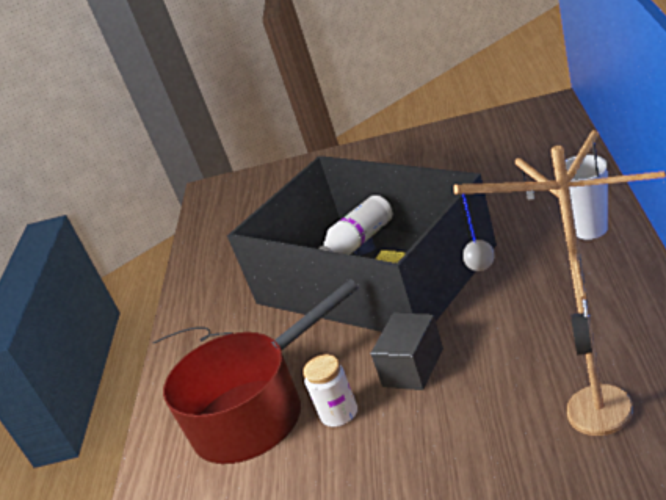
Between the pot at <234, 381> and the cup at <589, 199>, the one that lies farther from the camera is the pot.
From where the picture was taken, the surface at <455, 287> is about 1.7 meters away.
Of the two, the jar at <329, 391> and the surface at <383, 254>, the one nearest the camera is the jar at <329, 391>.
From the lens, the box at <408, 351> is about 1.5 meters away.
